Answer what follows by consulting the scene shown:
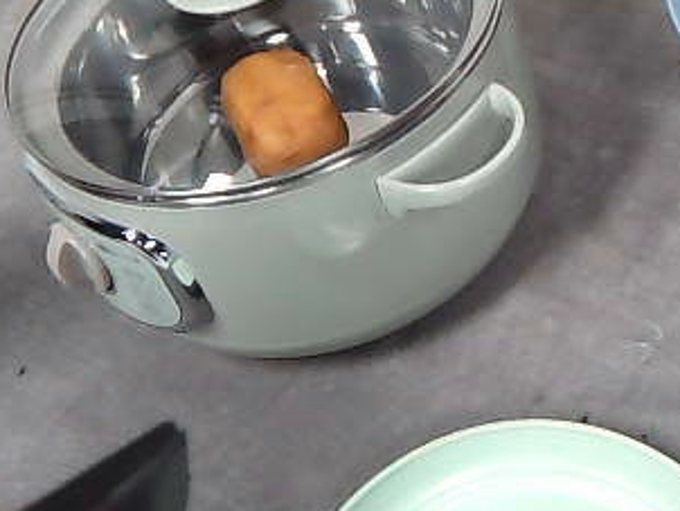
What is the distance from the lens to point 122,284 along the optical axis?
47.6 cm

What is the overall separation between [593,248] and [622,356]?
0.07 metres

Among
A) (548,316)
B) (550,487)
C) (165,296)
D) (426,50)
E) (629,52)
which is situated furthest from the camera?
(629,52)

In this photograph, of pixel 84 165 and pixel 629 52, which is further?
pixel 629 52

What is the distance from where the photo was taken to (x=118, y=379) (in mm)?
547

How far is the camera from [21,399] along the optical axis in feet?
1.83

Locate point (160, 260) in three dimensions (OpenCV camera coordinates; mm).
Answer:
(-75, 2, 446)

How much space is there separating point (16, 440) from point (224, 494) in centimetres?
12.1

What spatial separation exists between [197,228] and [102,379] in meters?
0.16

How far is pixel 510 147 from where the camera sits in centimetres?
41.1

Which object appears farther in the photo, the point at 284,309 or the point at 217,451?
the point at 217,451

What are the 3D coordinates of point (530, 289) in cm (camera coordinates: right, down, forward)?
(9.6, 1.7, 51.0)

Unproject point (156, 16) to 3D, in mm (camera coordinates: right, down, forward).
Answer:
(-95, -125, 542)

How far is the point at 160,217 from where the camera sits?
427 mm

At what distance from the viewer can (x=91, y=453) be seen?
52.3cm

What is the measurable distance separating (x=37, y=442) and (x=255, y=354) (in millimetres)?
125

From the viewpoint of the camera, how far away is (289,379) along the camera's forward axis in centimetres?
51.8

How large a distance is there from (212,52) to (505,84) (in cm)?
18.6

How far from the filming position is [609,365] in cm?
47.1

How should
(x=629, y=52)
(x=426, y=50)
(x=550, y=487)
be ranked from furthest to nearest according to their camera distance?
(x=629, y=52)
(x=426, y=50)
(x=550, y=487)

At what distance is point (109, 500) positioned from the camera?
106mm

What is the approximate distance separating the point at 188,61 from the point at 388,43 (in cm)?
10.8

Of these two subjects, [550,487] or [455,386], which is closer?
[550,487]
